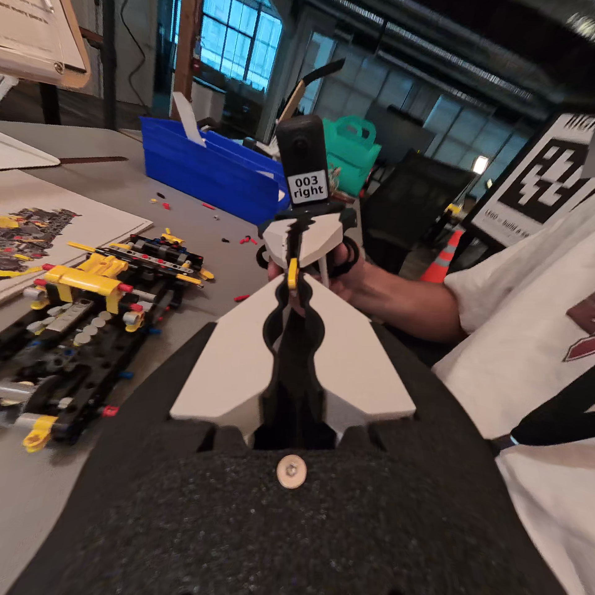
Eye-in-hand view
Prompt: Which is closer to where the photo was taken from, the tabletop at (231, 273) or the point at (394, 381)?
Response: The point at (394, 381)

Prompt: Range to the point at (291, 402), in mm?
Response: 210 mm

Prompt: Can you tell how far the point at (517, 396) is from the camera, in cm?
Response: 22 cm

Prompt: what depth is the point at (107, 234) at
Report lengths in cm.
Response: 32 cm

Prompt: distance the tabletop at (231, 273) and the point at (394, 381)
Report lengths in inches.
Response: 13 in

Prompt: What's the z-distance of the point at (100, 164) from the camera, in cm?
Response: 48 cm

